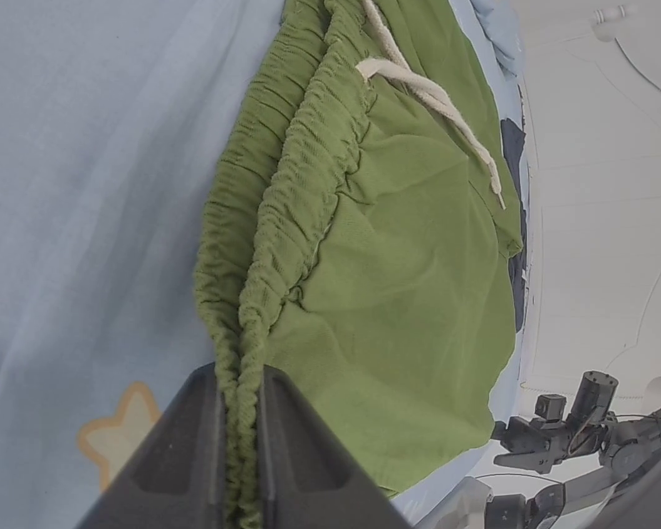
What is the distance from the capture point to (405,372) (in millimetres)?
158

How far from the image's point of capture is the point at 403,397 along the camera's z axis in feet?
0.521

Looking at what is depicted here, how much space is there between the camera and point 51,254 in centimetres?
5.8

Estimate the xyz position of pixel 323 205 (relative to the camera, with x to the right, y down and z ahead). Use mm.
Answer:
(-2, -19, 106)

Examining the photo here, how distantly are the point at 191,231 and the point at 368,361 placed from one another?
89mm

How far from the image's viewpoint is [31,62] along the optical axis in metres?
0.046

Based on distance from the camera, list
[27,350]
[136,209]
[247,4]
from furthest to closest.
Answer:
1. [247,4]
2. [136,209]
3. [27,350]

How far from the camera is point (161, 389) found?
85mm

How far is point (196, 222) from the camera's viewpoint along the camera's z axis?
0.299 ft

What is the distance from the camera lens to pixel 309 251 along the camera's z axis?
103 millimetres

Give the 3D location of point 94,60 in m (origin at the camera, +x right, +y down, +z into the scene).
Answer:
(-0.060, -0.053, 0.059)

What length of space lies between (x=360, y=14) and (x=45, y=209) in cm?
15.8

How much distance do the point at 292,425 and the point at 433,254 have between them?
0.110m

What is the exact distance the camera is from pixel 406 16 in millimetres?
162

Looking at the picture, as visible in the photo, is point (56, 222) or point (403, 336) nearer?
point (56, 222)

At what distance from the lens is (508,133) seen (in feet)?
2.090

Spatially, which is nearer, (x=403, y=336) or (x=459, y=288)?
(x=403, y=336)

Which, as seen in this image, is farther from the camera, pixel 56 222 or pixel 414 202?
pixel 414 202

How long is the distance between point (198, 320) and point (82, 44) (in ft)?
0.288

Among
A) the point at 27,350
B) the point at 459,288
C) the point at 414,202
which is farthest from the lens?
the point at 459,288

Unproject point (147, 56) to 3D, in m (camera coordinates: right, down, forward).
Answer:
(-0.051, -0.060, 0.071)

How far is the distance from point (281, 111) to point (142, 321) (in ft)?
0.271

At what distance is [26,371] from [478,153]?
288 millimetres
